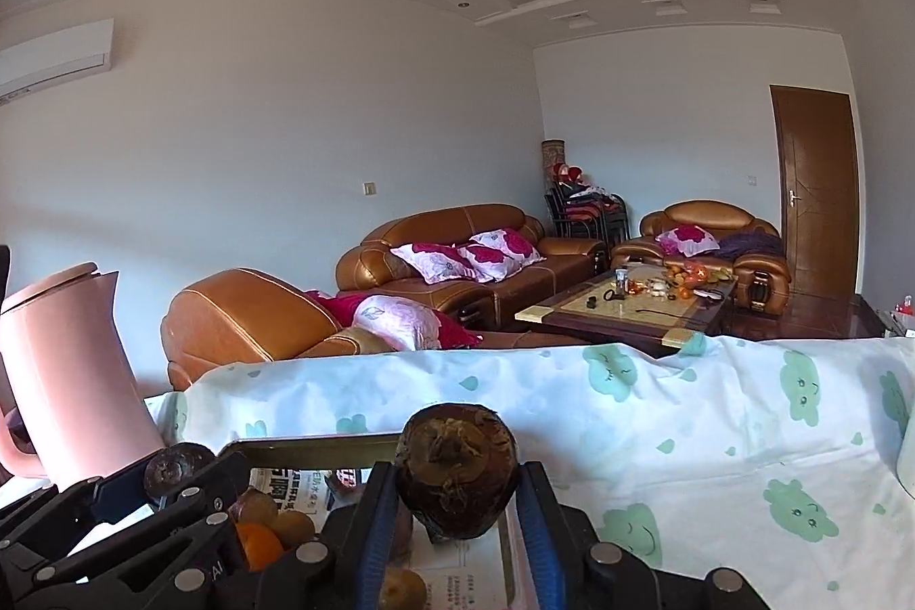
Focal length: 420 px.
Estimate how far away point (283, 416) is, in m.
0.33
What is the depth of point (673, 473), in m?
0.26
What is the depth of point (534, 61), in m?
3.86
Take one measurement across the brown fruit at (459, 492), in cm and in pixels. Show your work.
Real size ≈ 4.2 cm
Edge pixels: (450, 404), (465, 540)
Size in pixels = √((465 - 450)² + (540 - 404)²) = 137 px
